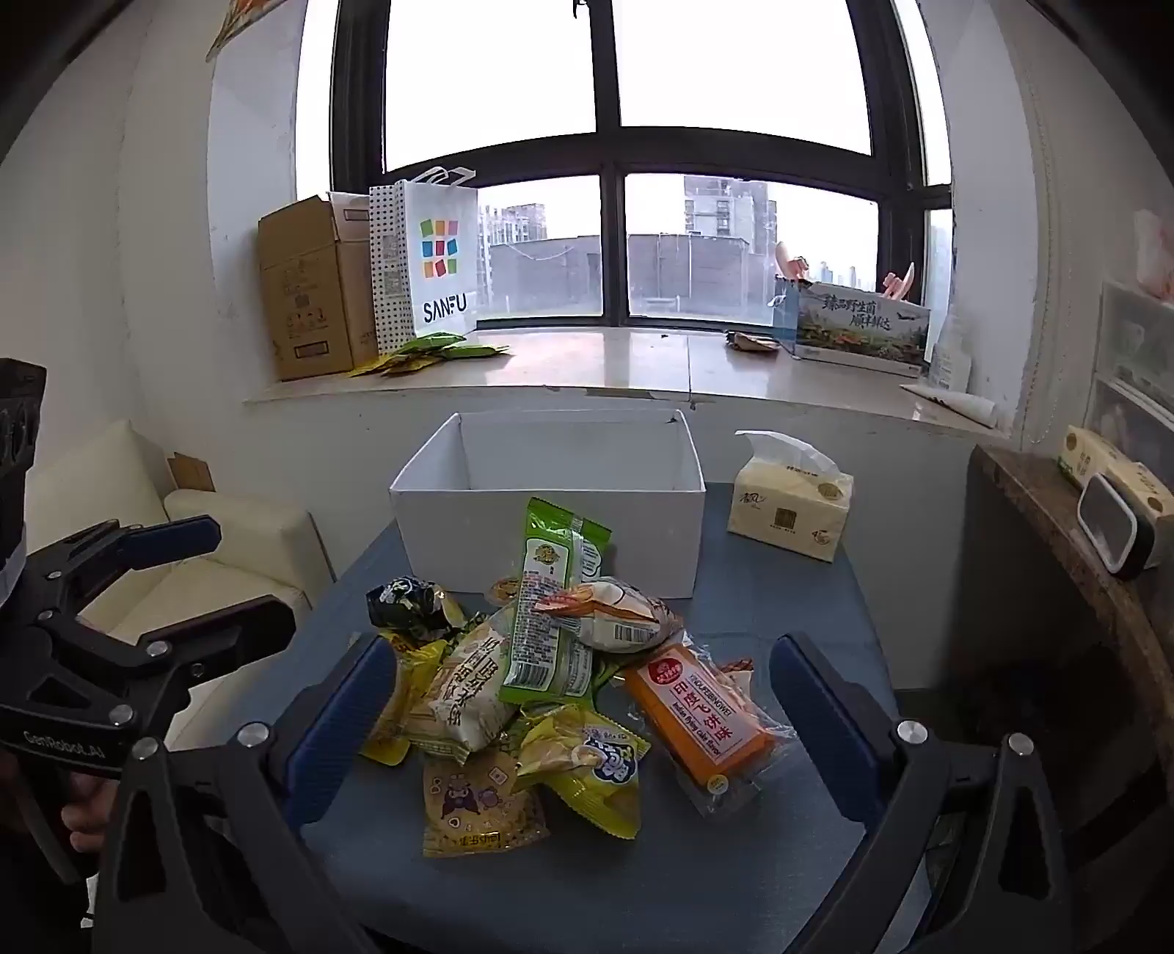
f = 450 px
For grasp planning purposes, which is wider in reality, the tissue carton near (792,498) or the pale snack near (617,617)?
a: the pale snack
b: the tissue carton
b
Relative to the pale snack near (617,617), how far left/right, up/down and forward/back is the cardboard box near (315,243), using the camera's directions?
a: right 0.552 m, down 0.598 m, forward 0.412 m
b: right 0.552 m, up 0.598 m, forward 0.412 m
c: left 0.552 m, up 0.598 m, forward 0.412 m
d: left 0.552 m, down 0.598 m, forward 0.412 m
c
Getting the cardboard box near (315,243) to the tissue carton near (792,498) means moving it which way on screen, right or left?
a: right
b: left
a
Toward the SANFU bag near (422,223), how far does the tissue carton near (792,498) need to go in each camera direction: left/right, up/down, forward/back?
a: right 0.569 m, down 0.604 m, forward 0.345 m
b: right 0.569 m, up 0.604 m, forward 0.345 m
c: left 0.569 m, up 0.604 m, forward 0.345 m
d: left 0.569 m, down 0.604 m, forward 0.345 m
c
